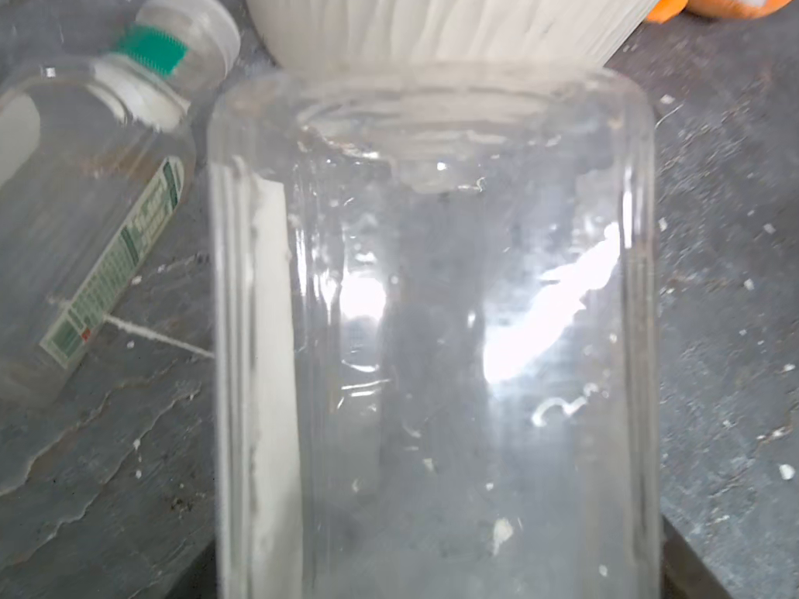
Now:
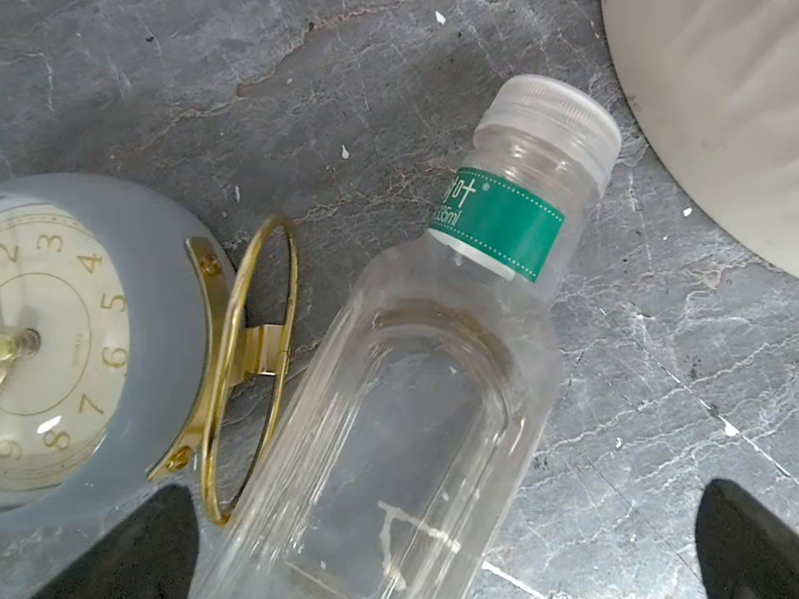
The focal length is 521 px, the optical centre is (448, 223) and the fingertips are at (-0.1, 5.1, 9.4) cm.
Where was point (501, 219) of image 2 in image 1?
[141, 44]
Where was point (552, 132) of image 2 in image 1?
[183, 9]
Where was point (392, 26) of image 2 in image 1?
out of view
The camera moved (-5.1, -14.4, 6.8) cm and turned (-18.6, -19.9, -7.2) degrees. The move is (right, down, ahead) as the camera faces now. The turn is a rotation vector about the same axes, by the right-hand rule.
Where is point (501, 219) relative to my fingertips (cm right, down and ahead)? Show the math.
In image 1: (141, 44)
Lens distortion: small
Without the rotation = (141, 44) rotated by (18.6, 19.9, 7.2) degrees = (354, -166)
Shift in y = -166 - 219 = -385 px
Pixels from centre = -166 - 223 = -389 px
Depth = (focal length * move down - pixels from centre * move ahead) / shift = (521 * (-14.4) - (-389) * 6.8) / (-385) = (-7502.4 - (-2645.2)) / (-385) = -4857.2 / (-385) = 12.6 cm
Right of the camera = (x - centre x) * depth / focal length = (501 - 448) * 12.6 / 521 = 1.3 cm
Down from the camera = (y - centre y) * depth / focal length = (219 - 223) * 12.6 / 521 = -0.1 cm
Offset = (right, down, depth) - fingertips = (1.3, -0.1, 12.6) - (-0.1, 5.1, 9.4) = (1.4, -5.2, 3.2) cm
Is that point where the fingertips would close? no
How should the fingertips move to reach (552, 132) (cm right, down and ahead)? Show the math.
In image 1: (183, 9)
Lens distortion: small
Without the rotation = (183, 9) rotated by (18.6, 19.9, 7.2) degrees = (394, -215)
Shift in y = -215 - 132 = -347 px
Pixels from centre = -215 - 223 = -438 px
Depth = (focal length * move down - pixels from centre * move ahead) / shift = (521 * (-14.4) - (-438) * 6.8) / (-347) = (-7502.4 - (-2978.4)) / (-347) = -4524 / (-347) = 13.0 cm
Right of the camera: about 2.6 cm
Down from the camera: about -2.1 cm
Offset = (right, down, depth) - fingertips = (2.6, -2.1, 13.0) - (-0.1, 5.1, 9.4) = (2.7, -7.2, 3.6) cm
Is that point where the fingertips would close? no
